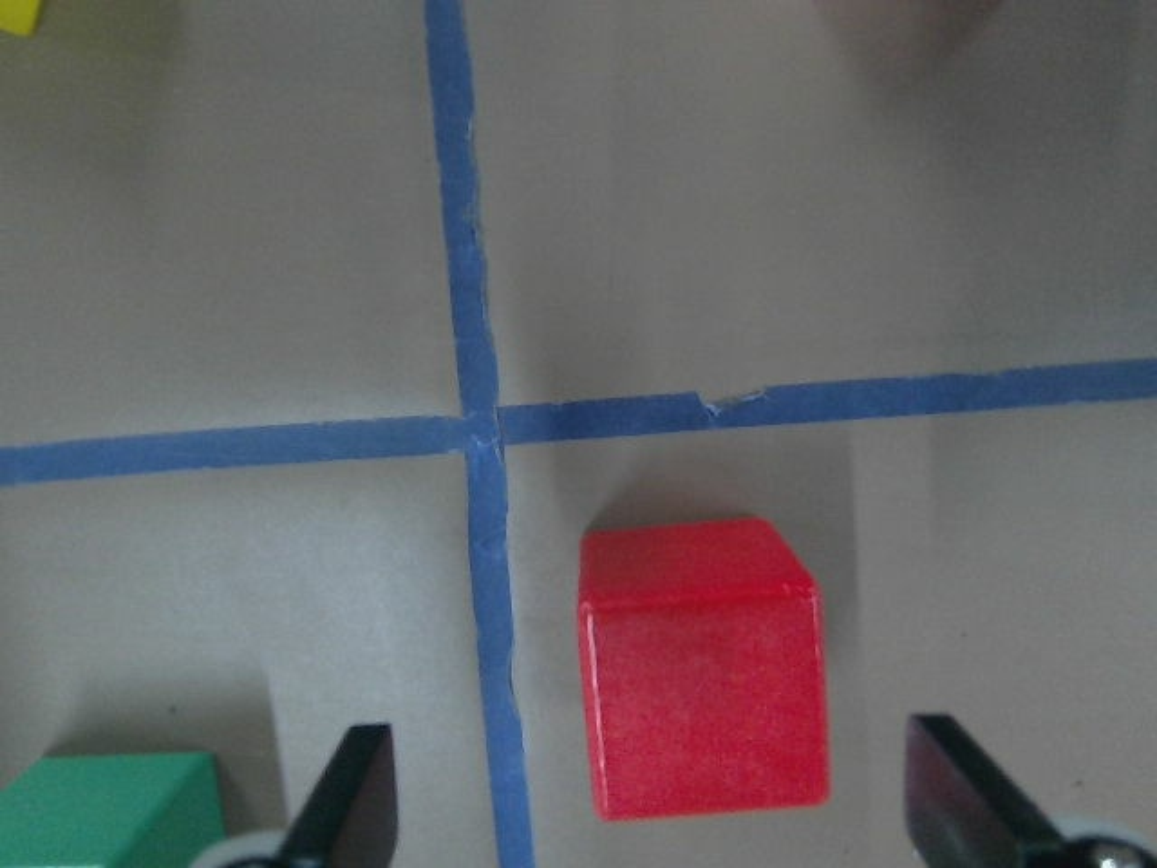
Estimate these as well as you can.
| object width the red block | 4.8 cm. |
